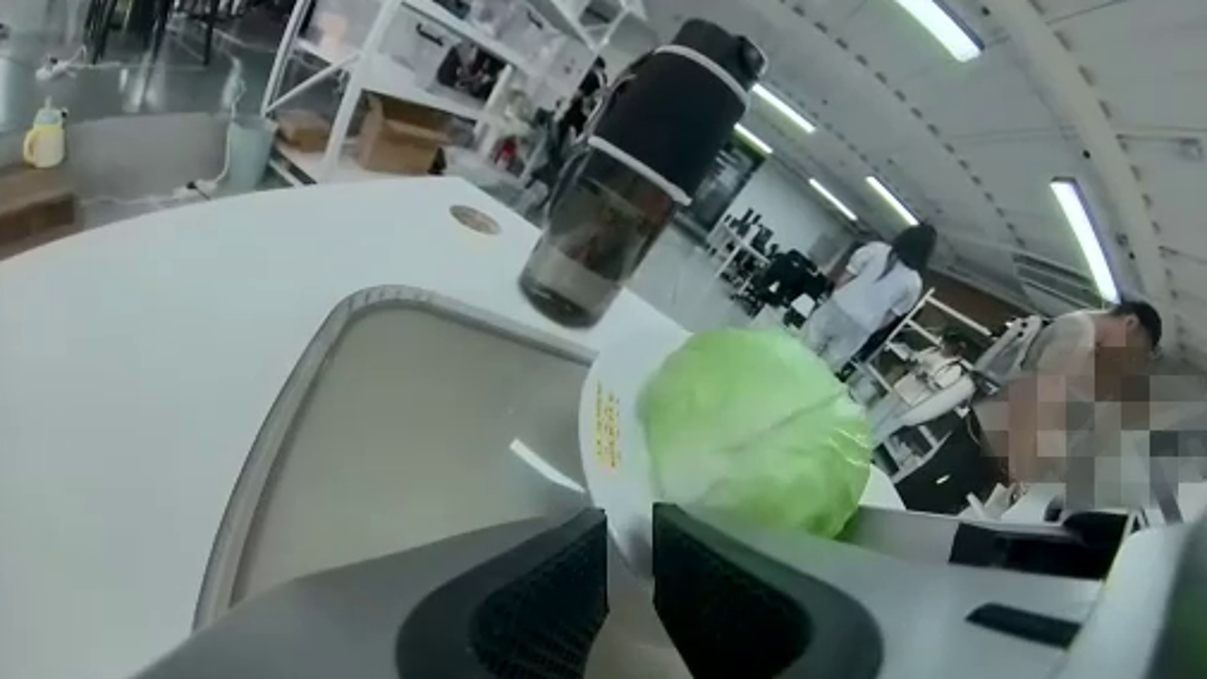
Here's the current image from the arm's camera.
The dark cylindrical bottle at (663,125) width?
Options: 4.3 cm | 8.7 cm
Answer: 8.7 cm
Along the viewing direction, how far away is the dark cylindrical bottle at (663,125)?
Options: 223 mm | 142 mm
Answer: 223 mm
